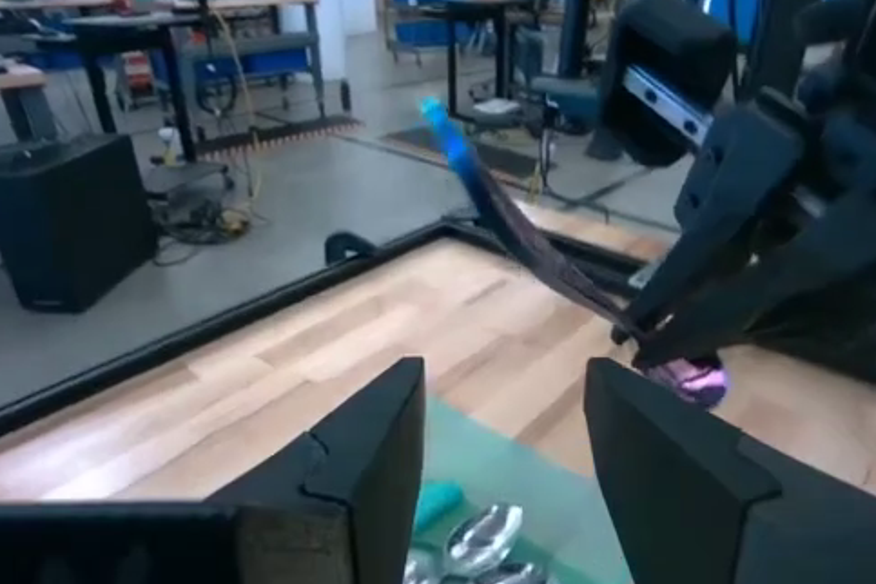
**Question:** Determine the length of the utensil at pixel <477, 546>.
**Answer:** It comes to about 58 mm.

**Question:** I'm curious how wide the utensil at pixel <477, 546> is.
**Answer:** Around 32 mm, I'd say.

**Question:** How far does the utensil at pixel <477, 546> lie from the point of view of this shot?
**Answer:** About 367 mm.

